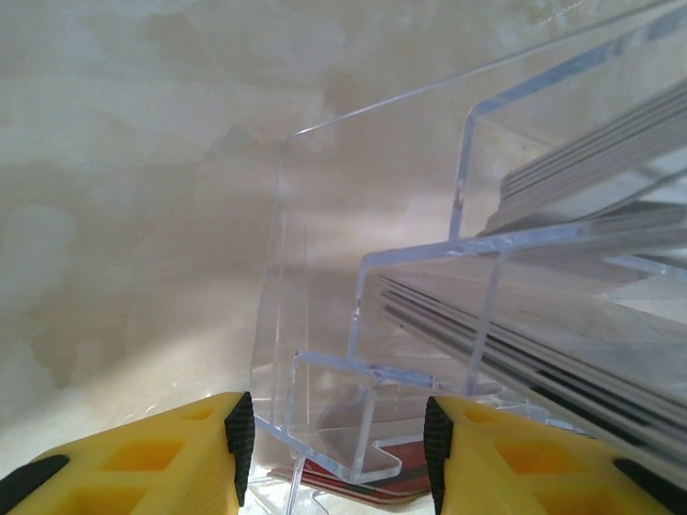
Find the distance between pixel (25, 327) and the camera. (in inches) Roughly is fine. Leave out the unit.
4

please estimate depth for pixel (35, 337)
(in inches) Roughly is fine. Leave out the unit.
4

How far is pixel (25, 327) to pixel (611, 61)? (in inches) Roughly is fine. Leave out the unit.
10

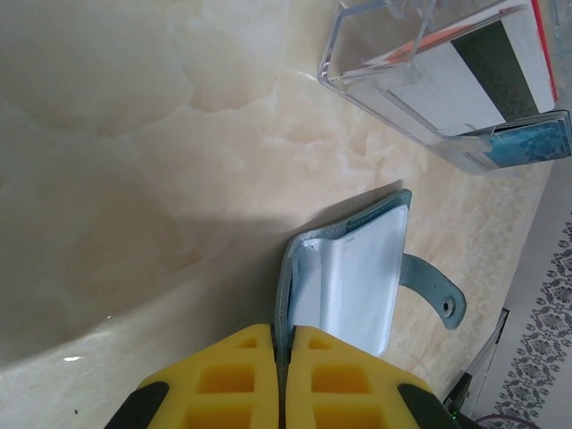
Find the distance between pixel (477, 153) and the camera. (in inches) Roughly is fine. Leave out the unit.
8

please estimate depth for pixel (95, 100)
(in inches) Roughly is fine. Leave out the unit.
3

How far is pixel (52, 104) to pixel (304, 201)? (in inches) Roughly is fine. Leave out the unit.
3

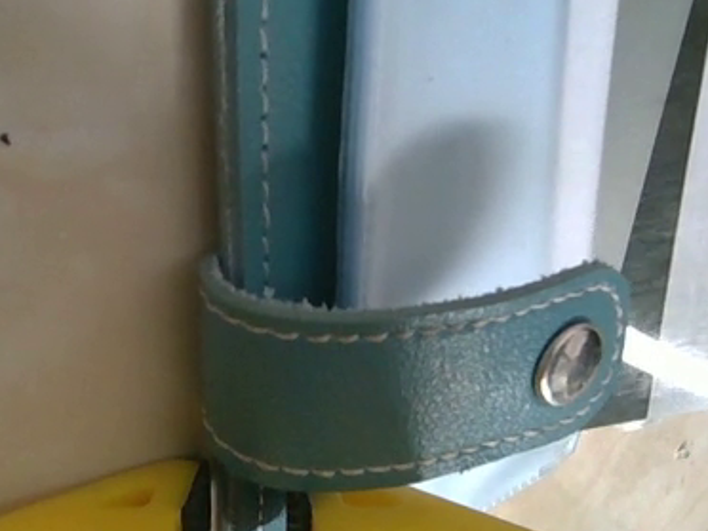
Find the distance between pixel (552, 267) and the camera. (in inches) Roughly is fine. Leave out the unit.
4

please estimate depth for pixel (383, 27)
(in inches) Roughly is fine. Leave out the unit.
3

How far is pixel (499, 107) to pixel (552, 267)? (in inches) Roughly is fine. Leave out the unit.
1

